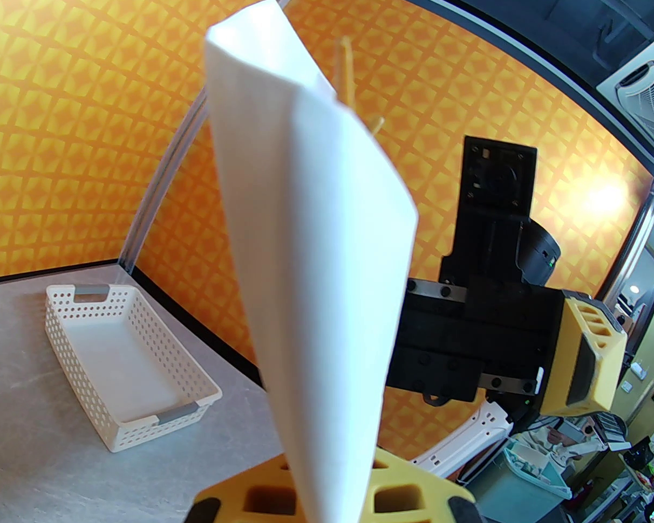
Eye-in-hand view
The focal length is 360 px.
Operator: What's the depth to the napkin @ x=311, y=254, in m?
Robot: It's 0.040 meters away.
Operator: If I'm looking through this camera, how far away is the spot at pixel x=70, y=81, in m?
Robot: About 0.427 meters from the camera.
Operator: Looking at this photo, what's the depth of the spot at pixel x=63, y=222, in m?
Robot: I'd say 0.597 meters.
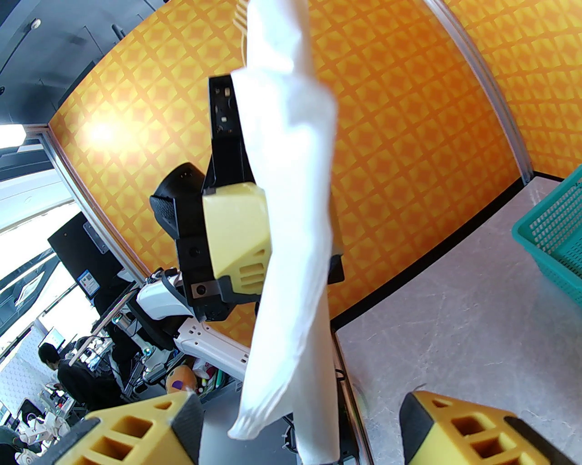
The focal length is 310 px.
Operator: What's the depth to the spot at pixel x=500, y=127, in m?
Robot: It's 0.637 meters away.
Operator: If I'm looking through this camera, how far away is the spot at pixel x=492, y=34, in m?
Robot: About 0.442 meters from the camera.
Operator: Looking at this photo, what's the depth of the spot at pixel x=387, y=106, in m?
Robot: I'd say 0.620 meters.
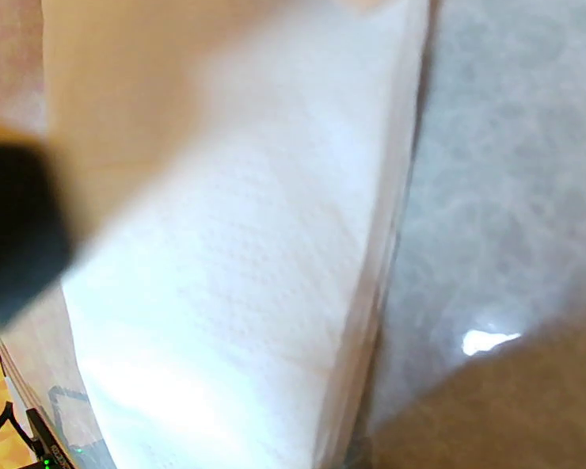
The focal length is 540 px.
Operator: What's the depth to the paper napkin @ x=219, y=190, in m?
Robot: It's 0.085 meters away.
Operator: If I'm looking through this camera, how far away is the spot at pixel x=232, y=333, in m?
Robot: About 0.094 meters from the camera.
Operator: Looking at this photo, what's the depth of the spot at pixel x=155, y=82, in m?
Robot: I'd say 0.086 meters.
